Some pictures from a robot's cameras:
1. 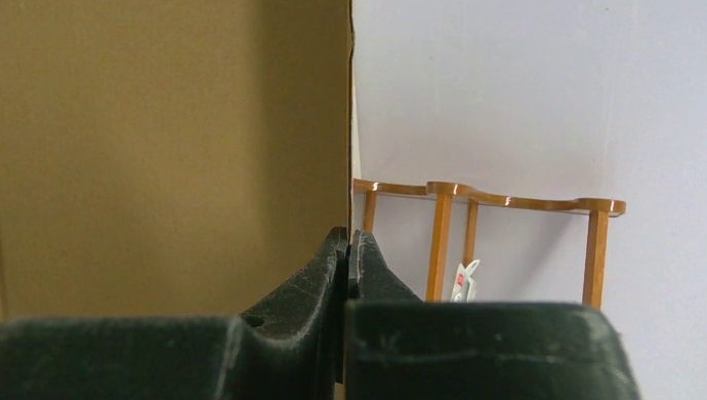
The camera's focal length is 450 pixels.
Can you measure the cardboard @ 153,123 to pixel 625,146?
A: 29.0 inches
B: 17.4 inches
B: 17.4 inches

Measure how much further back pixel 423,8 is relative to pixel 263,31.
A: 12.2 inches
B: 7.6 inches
A: 12.2 inches

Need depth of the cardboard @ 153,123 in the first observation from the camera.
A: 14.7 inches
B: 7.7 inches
B: 7.7 inches

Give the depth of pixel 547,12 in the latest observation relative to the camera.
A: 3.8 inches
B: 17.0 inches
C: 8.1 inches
B: 17.0 inches

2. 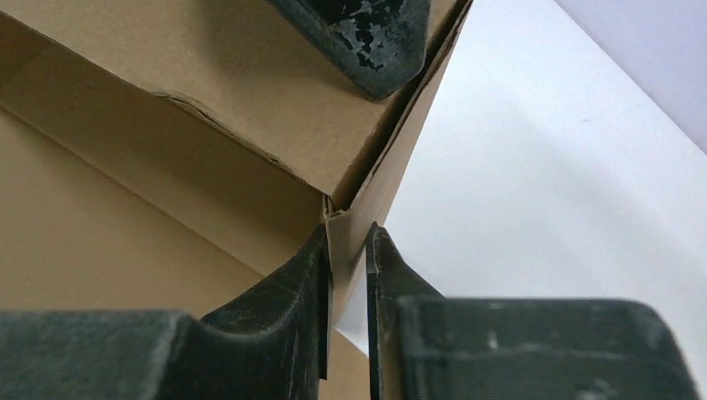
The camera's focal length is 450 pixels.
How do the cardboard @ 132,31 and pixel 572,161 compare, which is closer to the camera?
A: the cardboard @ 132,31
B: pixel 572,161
A: the cardboard @ 132,31

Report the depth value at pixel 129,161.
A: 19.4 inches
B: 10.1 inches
B: 10.1 inches

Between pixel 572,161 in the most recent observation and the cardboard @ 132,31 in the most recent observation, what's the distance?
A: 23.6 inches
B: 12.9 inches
B: 12.9 inches

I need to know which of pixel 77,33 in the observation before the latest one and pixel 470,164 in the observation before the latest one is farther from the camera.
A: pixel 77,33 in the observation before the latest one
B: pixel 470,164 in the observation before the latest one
B: pixel 470,164 in the observation before the latest one

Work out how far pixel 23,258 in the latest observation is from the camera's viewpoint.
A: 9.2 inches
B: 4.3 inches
A: 9.2 inches

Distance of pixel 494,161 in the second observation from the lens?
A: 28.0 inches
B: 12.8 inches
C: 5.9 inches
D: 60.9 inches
B: 12.8 inches

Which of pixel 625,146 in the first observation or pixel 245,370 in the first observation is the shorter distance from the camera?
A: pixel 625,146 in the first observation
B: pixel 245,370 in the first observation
B: pixel 245,370 in the first observation

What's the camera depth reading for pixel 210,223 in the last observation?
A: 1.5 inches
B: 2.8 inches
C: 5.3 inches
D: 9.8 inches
D: 9.8 inches

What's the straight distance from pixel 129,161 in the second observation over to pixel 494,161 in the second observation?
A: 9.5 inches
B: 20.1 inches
A: 9.5 inches

